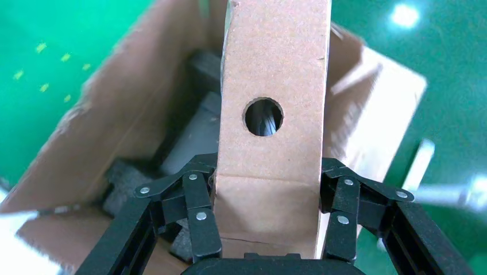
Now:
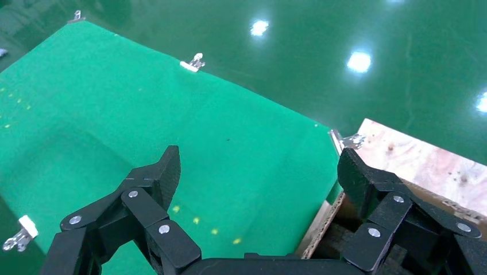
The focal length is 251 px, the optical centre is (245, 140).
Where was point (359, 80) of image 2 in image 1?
out of view
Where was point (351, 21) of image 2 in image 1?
out of view
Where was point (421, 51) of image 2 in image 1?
out of view
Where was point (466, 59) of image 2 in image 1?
out of view
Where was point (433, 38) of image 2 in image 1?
out of view
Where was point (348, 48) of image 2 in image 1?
out of view
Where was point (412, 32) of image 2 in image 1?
out of view
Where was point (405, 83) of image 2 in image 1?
out of view
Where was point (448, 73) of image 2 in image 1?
out of view
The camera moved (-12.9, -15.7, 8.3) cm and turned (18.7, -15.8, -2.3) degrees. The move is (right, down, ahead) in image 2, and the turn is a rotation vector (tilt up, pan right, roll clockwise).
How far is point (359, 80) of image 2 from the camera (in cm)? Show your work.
Match in image 1: out of view, so can't triangulate
Estimated depth: about 61.9 cm
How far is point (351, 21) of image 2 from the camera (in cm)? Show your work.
Match in image 1: out of view, so can't triangulate
Estimated depth: about 69.8 cm
